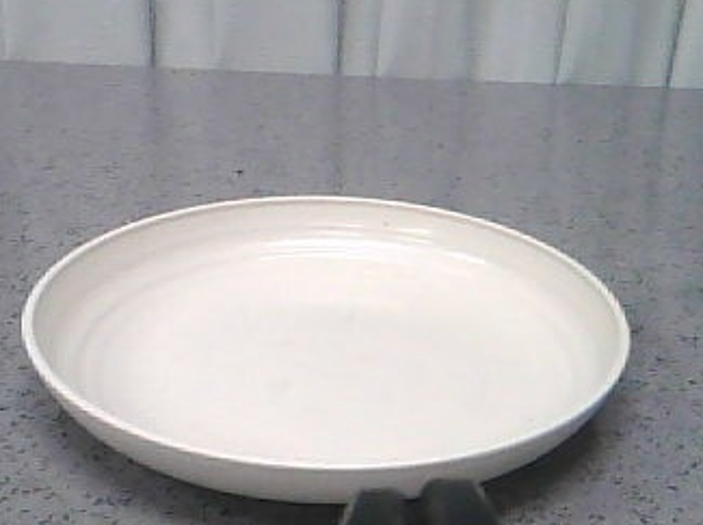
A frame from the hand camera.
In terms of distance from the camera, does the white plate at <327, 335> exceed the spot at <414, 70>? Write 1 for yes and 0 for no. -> 0
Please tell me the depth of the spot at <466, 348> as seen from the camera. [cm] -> 37.4
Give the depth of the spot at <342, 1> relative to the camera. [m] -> 0.761
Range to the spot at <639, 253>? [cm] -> 48.1
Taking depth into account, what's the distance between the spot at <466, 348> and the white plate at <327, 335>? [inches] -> 2.0
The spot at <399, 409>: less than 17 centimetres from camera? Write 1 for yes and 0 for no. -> 0
